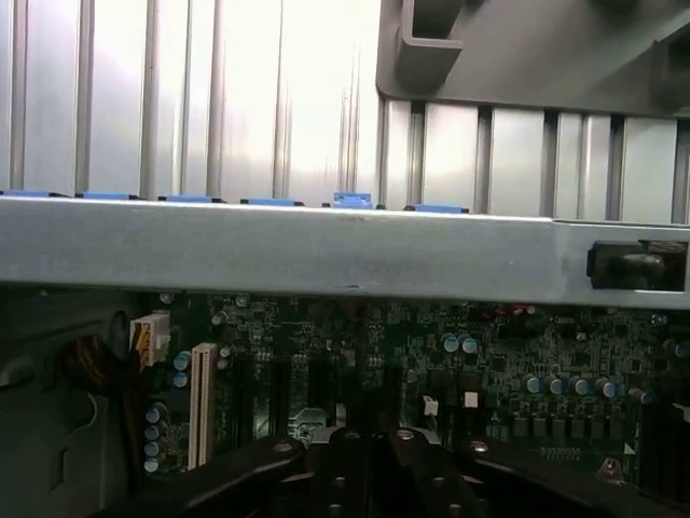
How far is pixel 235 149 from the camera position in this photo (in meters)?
0.247

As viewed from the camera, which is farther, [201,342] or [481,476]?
[201,342]

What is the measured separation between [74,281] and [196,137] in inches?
7.33

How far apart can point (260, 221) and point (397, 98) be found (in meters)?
0.196

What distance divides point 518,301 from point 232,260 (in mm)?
55

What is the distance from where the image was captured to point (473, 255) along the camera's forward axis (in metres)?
0.081

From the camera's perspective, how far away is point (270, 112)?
0.248 m

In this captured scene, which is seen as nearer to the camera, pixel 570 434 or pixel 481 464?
pixel 481 464

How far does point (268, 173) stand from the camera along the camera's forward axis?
247 mm

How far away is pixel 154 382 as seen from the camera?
0.232 meters

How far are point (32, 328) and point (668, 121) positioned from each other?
1.115 feet

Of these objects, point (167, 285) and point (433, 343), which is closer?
point (167, 285)

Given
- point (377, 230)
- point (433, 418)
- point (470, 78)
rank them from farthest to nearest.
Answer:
point (470, 78) > point (433, 418) > point (377, 230)

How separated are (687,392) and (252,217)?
266 millimetres

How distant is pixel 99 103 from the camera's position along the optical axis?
0.246 meters

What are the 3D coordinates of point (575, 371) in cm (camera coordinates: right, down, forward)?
(12.7, 5.9, 23.1)

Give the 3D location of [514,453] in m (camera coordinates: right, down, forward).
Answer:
(0.039, 0.043, 0.095)

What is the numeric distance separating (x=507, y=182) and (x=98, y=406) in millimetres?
243

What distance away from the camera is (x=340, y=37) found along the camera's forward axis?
249mm

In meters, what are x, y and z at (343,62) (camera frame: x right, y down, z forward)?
(0.000, -0.119, 0.248)

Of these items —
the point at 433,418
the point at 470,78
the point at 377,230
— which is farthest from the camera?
the point at 470,78

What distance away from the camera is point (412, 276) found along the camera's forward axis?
0.265 ft

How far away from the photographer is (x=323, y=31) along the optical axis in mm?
249
